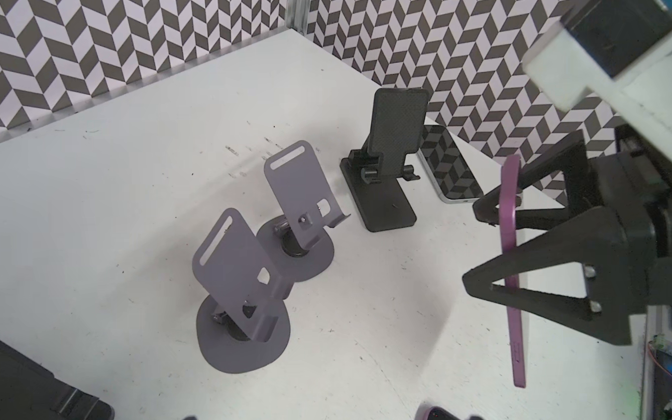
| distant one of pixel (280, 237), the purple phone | pixel (280, 237) |
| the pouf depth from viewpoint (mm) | pouf not visible |
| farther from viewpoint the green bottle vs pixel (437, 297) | no green bottle in this image |
